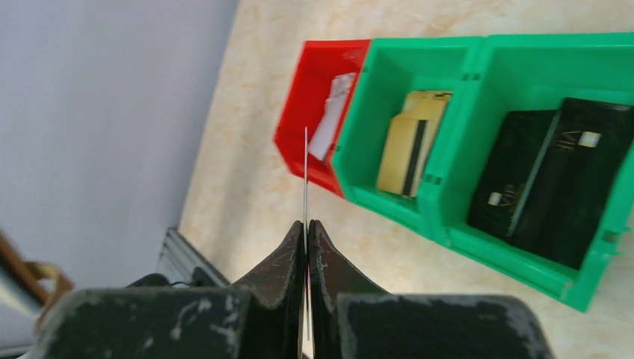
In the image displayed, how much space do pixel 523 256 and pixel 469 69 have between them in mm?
155

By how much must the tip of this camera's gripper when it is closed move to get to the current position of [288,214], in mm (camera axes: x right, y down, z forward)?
(-42, 31, 370)

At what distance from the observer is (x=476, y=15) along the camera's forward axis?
348mm

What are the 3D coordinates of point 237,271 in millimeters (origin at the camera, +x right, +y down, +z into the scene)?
(-147, 164, 593)

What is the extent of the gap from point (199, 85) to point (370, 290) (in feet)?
2.722

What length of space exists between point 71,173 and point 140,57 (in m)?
0.289

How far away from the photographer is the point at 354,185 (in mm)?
376

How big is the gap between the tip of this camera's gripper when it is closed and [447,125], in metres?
0.176

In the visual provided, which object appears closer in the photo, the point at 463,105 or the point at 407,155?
the point at 463,105

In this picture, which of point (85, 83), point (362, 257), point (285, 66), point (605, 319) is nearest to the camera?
point (605, 319)

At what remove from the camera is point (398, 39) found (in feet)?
1.055

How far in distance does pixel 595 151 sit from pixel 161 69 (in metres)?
0.787

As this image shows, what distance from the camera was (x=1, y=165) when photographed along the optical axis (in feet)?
1.980

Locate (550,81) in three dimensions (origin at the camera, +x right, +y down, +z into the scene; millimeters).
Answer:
(200, -85, 273)

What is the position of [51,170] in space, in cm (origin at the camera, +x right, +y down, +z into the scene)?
(-54.4, -2.2, 65.3)

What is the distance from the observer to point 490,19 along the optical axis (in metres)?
0.337

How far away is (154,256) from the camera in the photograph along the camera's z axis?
84.1cm

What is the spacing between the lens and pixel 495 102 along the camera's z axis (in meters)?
0.277

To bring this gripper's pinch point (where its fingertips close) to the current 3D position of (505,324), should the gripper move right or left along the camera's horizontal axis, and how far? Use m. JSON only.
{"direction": "right", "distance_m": 0.023}

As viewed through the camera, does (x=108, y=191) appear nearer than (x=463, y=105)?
No

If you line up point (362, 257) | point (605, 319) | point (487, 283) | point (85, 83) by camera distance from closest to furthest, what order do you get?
point (605, 319)
point (487, 283)
point (362, 257)
point (85, 83)

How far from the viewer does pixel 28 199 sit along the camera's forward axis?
2.103 ft

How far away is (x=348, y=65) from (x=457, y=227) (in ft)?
0.817

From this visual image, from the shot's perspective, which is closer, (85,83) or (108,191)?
(85,83)

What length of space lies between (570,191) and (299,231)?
0.240 meters

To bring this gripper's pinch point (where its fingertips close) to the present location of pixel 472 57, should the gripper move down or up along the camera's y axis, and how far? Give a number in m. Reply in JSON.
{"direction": "up", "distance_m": 0.122}

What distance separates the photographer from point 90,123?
67.4cm
